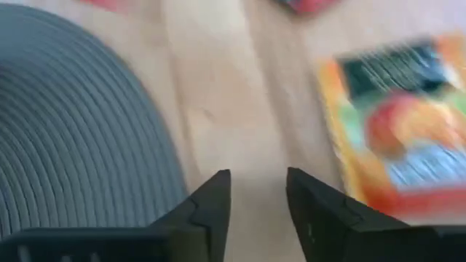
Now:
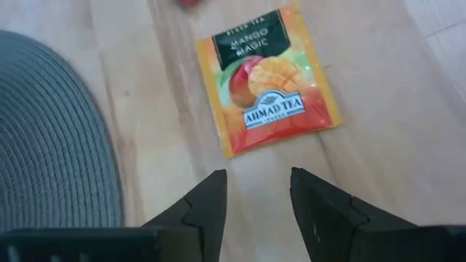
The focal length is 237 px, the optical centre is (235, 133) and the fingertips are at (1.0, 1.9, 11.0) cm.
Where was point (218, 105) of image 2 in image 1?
[347, 149]
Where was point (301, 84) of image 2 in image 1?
out of view
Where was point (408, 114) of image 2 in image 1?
out of view
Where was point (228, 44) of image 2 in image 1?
[365, 76]
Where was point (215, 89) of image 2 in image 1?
[343, 128]
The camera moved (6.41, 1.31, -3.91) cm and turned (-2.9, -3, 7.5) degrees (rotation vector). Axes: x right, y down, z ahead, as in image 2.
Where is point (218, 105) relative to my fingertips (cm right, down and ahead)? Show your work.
Match in image 1: (347, 149)
Lens distortion: small
Without the rotation = (347, 149) rotated by (2.9, 3, -7.5) degrees = (363, 121)
Shift in x = 363 − 218 = 145 px
Pixels from centre = 363 − 235 = 128 px
Depth = (focal length × move right − pixels from centre × move ahead) ÷ shift = (237 × 6.41 − 128 × (-3.91)) ÷ 145 = (1519.17 − (-500.48)) ÷ 145 = 2019.65 ÷ 145 = 13.9 cm
Right of the camera = (x − centre x) × depth ÷ focal length = (218 − 235) × 13.9 ÷ 237 = -1.0 cm
Down from the camera = (y − centre y) × depth ÷ focal length = (105 − 133) × 13.9 ÷ 237 = -1.6 cm
From the fingertips = (right, down, depth) − fingertips = (-1.0, -1.6, 13.9) − (1.0, 1.9, 11.0) = (-2.0, -3.5, 2.9) cm
Between the fingers? no
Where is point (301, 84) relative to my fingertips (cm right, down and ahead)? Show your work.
Match in image 1: out of view, so can't triangulate
Estimated depth ≈ 12.6 cm
Right of the camera = (x − centre x) × depth ÷ focal length = (301 − 235) × 12.6 ÷ 237 = 3.5 cm
Down from the camera = (y − centre y) × depth ÷ focal length = (84 − 133) × 12.6 ÷ 237 = -2.6 cm
From the fingertips = (right, down, depth) − fingertips = (3.5, -2.6, 12.6) − (1.0, 1.9, 11.0) = (2.5, -4.5, 1.6) cm
Between the fingers? no
